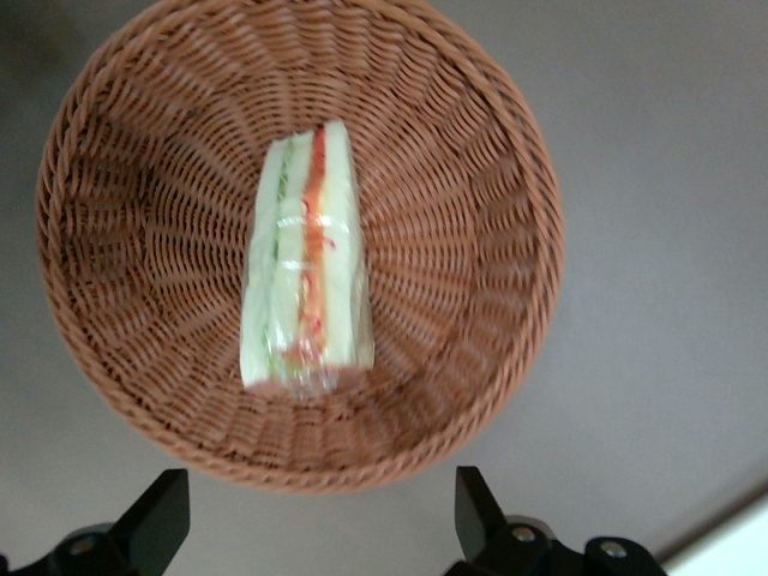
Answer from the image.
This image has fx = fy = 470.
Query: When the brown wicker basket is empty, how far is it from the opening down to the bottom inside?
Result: 1.7 inches.
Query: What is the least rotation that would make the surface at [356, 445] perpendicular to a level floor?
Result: 33 deg.
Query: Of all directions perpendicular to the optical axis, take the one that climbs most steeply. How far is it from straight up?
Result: 79 deg.
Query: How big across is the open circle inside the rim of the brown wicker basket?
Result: 10.8 inches.
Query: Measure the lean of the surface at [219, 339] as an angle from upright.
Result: 85 deg.
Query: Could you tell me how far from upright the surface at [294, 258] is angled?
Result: 42 deg.
